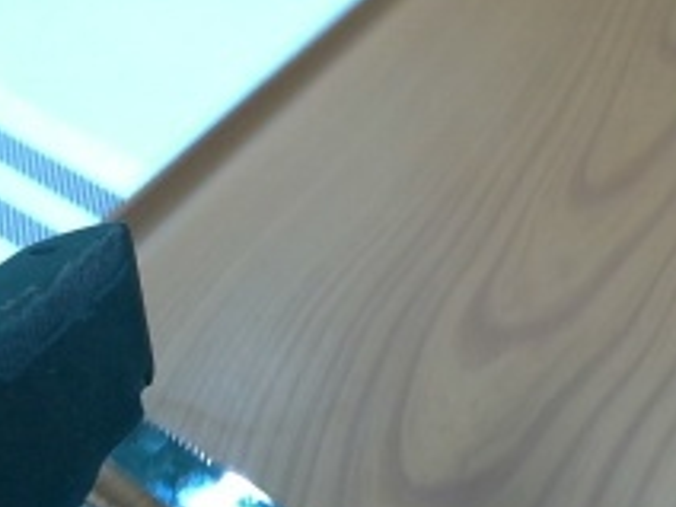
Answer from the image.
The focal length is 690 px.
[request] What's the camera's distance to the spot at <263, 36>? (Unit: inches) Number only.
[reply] 12.1
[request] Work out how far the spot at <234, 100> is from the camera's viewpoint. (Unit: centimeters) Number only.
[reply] 28.3
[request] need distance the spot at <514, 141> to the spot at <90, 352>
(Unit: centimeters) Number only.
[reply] 21.3
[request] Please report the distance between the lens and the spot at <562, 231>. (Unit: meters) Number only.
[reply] 0.232
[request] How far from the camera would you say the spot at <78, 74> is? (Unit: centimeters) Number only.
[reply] 29.3
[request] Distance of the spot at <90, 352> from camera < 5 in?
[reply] Yep.
